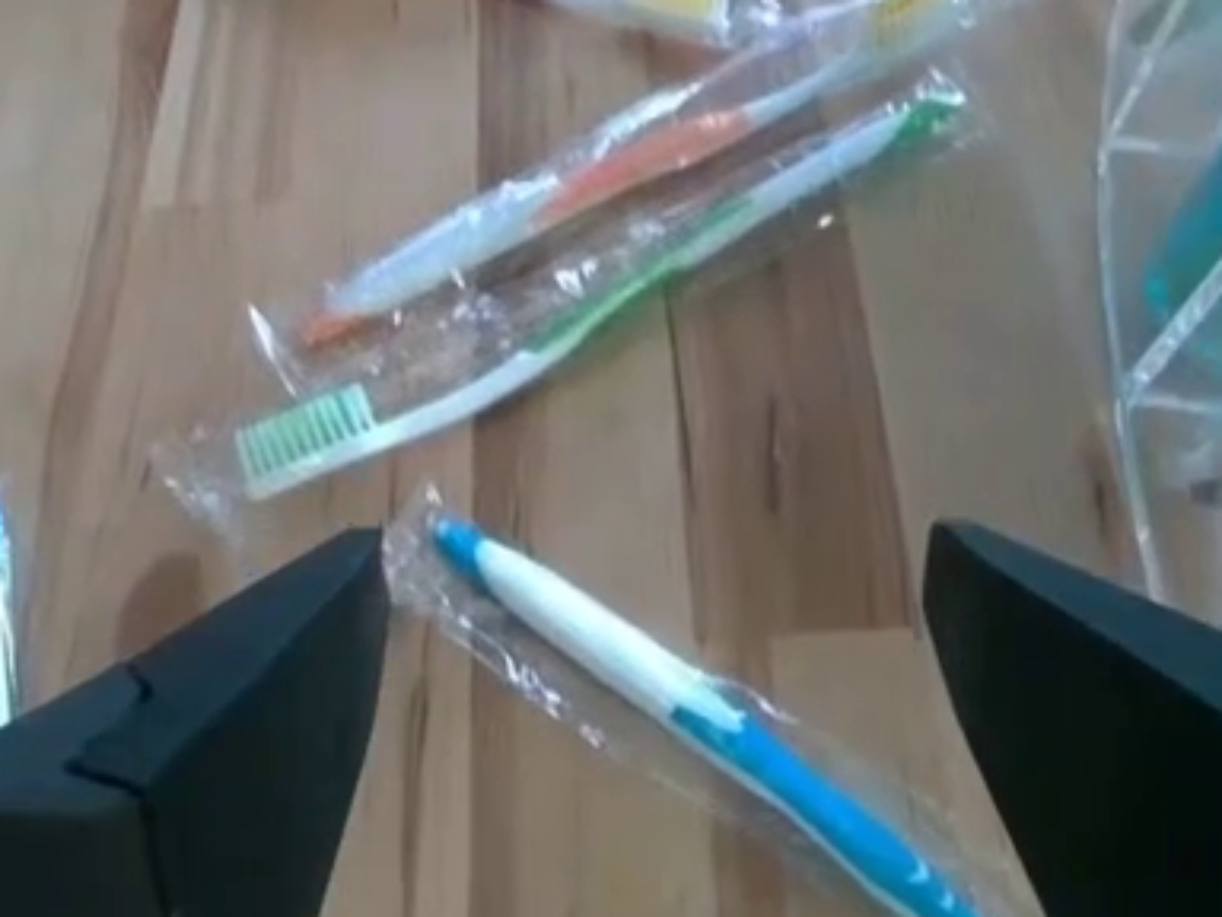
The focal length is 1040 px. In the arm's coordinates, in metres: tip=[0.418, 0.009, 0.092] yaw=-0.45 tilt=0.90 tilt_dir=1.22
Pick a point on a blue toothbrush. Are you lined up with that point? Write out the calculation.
Blue toothbrush: pixel (673, 692)
Going straight down, the gripper lands at: (693, 740)
Offset right in the image ≈ -0.003 m
Offset up in the image ≈ 0.009 m
Image right, in the arm's axes = (cos(yaw), sin(yaw)) = (cos(-0.45), sin(-0.45)) = (0.900, -0.435)
Image up, in the arm's axes = (-sin(yaw), cos(yaw)) = (0.435, 0.900)
Move = offset right × image right + offset up × image up = -0.003 × (0.900, -0.435) + 0.009 × (0.435, 0.900) = (0.001, 0.009) m
Target = tip + move = (0.418, 0.009) + (0.001, 0.009) = (0.419, 0.018) m
Distance to move = √(0.001² + 0.009²) = 0.009 m
Lined up (within 0.02 m)? 0.009 < 0.02, so yes
